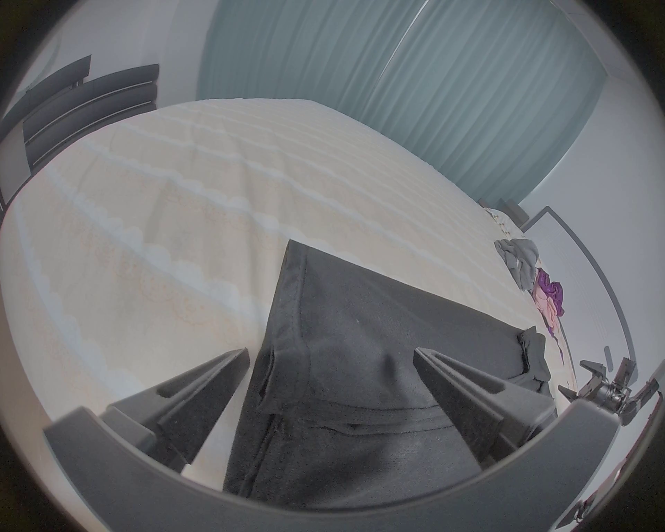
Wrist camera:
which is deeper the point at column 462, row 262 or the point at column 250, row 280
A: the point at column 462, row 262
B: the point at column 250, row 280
A
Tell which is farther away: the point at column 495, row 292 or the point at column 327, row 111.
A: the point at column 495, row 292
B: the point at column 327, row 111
B
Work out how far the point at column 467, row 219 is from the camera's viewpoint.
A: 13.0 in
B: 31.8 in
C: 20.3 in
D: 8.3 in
C
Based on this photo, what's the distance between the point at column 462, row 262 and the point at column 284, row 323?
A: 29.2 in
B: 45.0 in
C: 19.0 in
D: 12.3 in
D
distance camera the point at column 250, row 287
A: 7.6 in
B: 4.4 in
B
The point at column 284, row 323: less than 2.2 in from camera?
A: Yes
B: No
B
